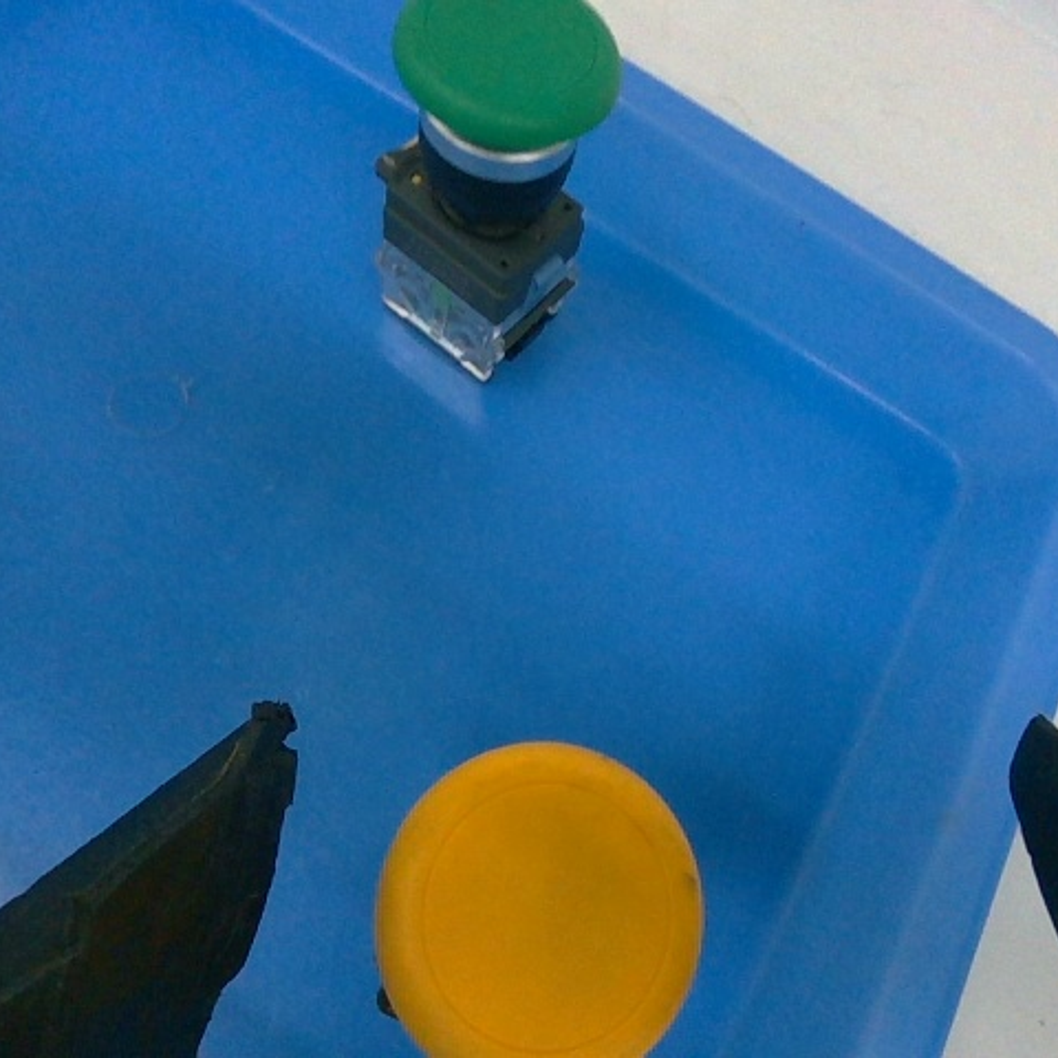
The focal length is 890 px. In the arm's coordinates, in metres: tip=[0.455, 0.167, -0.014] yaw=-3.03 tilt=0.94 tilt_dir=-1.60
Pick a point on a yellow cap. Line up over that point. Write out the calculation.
Yellow cap: pixel (541, 895)
Going straight down, the gripper lands at: (638, 761)
Error right in the picture ≈ -0.011 m
Error up in the picture ≈ -0.016 m
Picture right, in the arm's axes = (cos(yaw), sin(yaw)) = (cos(-3.03), sin(-3.03)) = (-0.994, -0.111)
Picture up, in the arm's axes = (-sin(yaw), cos(yaw)) = (0.111, -0.994)
Move = error right × picture right + error up × picture up = -0.011 × (-0.994, -0.111) + (-0.016) × (0.111, -0.994) = (0.009, 0.017) m
Target = tip + move = (0.455, 0.167) + (0.009, 0.017) = (0.464, 0.184) m
Length of the move = √(0.009² + 0.017²) = 0.019 m
Lined up to begin with (within 0.02 m)? 0.019 < 0.02, so yes
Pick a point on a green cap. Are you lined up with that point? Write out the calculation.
Green cap: pixel (508, 58)
Going straight down, the gripper lands at: (638, 761)
Error right in the picture ≈ -0.021 m
Error up in the picture ≈ 0.111 m
Picture right, in the arm's axes = (cos(yaw), sin(yaw)) = (cos(-3.03), sin(-3.03)) = (-0.994, -0.111)
Picture up, in the arm's axes = (-sin(yaw), cos(yaw)) = (0.111, -0.994)
Move = error right × picture right + error up × picture up = -0.021 × (-0.994, -0.111) + 0.111 × (0.111, -0.994) = (0.033, -0.108) m
Target = tip + move = (0.455, 0.167) + (0.033, -0.108) = (0.488, 0.059) m
Length of the move = √(0.033² + (-0.108)²) = 0.113 m
Lined up (within 0.02 m)? 0.113 ≥ 0.02, so no
